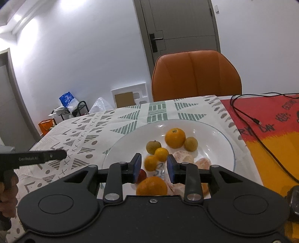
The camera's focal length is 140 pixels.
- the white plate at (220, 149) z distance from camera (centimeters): 19.8
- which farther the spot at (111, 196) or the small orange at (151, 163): small orange at (151, 163)
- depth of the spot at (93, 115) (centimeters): 51.9
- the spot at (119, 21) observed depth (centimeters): 127.5
